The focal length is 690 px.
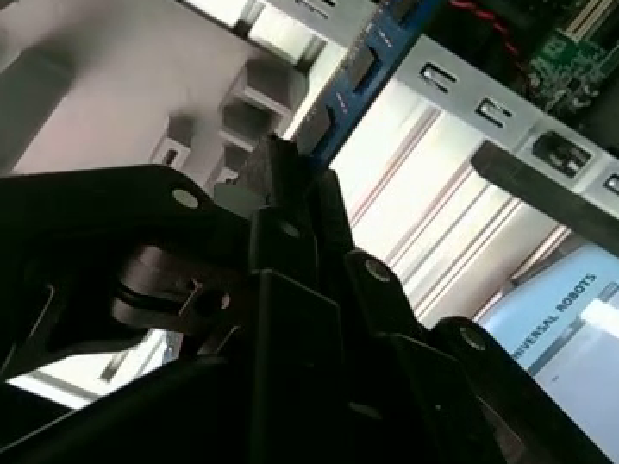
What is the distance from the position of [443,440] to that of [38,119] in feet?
0.901

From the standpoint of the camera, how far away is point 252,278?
0.337ft

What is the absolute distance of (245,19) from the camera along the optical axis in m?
0.362

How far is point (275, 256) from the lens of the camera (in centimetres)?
11.4

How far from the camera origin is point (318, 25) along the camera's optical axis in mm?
199

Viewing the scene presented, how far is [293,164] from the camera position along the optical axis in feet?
0.508

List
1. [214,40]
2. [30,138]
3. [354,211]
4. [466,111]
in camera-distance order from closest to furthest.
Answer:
[466,111] < [30,138] < [214,40] < [354,211]

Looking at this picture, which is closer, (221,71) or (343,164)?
(221,71)

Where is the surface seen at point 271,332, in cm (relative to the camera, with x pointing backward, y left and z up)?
(-9.0, 0.5, -1.3)

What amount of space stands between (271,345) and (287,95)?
282mm

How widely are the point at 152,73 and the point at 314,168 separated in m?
0.239

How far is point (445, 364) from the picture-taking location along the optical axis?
4.07 inches

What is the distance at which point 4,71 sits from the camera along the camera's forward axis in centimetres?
32.3

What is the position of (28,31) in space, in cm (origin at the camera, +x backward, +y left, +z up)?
(-34.9, 14.9, 10.6)

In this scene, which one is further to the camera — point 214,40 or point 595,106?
point 595,106

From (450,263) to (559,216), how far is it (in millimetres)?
172

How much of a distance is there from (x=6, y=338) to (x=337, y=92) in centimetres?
10.6

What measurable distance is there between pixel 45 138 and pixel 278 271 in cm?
31.2

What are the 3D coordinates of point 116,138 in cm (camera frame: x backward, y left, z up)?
(-38.3, 11.0, 5.3)

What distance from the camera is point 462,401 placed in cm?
9.7

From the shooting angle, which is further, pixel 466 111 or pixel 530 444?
pixel 466 111

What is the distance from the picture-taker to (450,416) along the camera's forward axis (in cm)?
9.2

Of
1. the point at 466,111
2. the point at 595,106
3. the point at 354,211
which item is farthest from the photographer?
the point at 354,211
